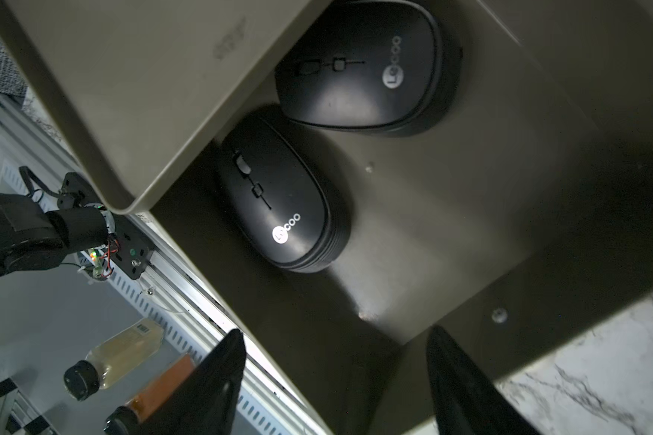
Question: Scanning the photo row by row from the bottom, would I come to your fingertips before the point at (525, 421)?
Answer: No.

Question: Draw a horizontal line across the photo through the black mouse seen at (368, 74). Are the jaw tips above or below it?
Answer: Below.

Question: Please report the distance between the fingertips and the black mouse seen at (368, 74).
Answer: 12.1cm.

